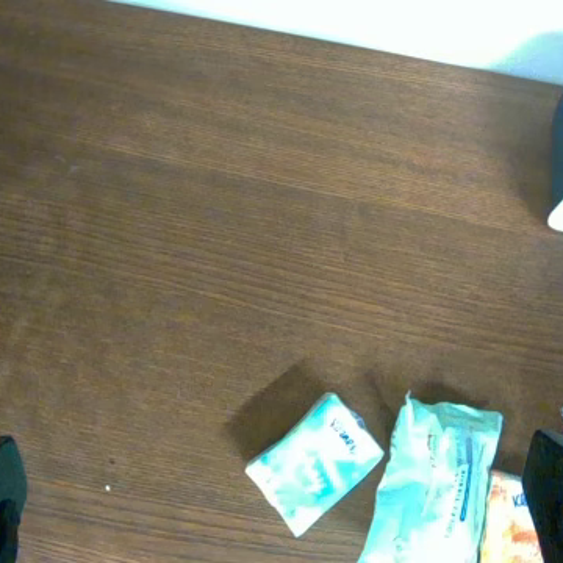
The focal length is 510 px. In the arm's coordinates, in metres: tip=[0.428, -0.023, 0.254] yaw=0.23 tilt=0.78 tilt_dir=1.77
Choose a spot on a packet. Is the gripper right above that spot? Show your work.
Packet: pixel (427, 524)
Going straight down, the gripper lands at: (265, 457)
Error right in the picture: about 0.097 m
Error up in the picture: about -0.037 m
Picture right, in the arm's axes = (cos(yaw), sin(yaw)) = (cos(0.23), sin(0.23)) = (0.974, 0.228)
Picture up, in the arm's axes = (-sin(yaw), cos(yaw)) = (-0.228, 0.974)
Move = error right * picture right + error up * picture up = 0.097 * (0.974, 0.228) + (-0.037) * (-0.228, 0.974) = (0.103, -0.014) m
New position = tip + move = (0.428, -0.023) + (0.103, -0.014) = (0.531, -0.037) m
Length of the move = sqrt(0.103^2 + (-0.014)^2) = 0.104 m
Lined up (within 0.02 m)? 0.104 >= 0.02, so no
